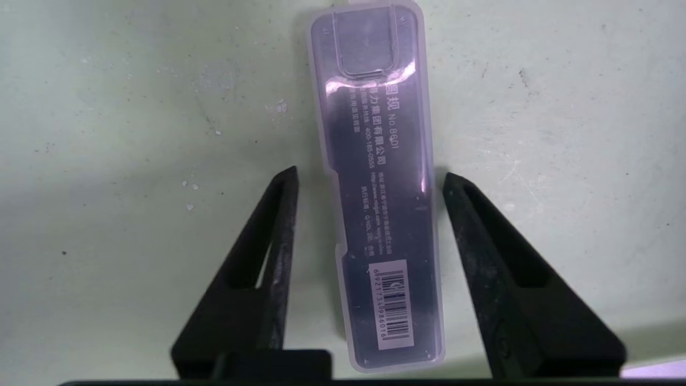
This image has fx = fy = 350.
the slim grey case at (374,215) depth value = 116 millimetres
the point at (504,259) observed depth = 97 millimetres
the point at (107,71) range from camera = 119 millimetres
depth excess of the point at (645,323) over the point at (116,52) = 23 millimetres
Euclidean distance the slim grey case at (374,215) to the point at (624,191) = 97 millimetres
